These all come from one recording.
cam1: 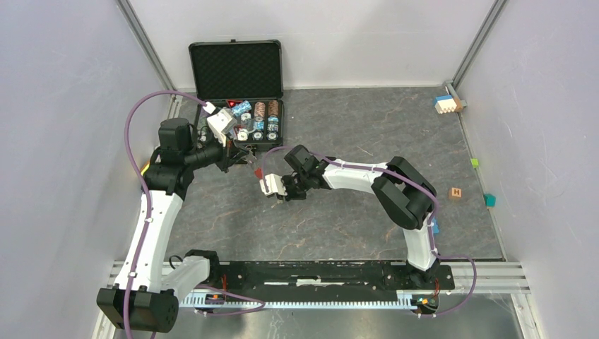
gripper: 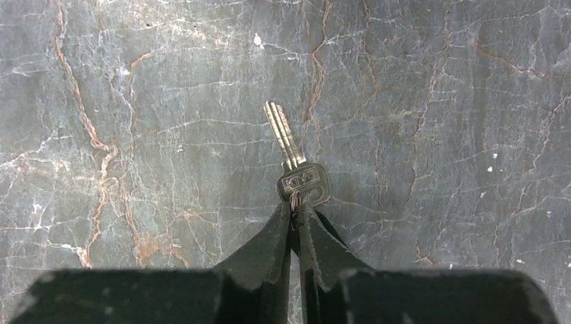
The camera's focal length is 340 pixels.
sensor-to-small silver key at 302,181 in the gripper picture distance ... 6.2 inches.
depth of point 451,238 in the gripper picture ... 6.7 inches.
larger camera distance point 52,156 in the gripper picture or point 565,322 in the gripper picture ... Point 565,322 in the gripper picture.
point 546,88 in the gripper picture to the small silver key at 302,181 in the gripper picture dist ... 5.3 inches.
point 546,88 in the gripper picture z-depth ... 6.6 inches.
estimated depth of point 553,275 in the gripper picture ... 7.1 inches.
